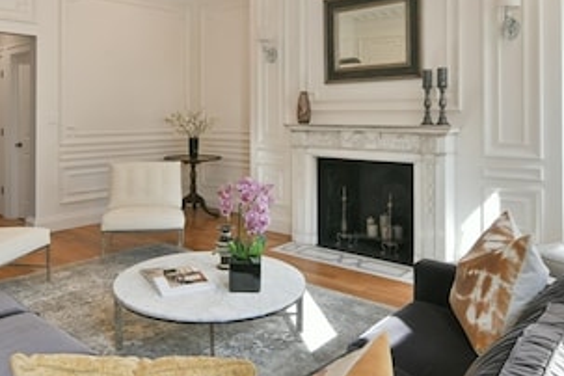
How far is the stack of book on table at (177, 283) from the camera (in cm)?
262.6
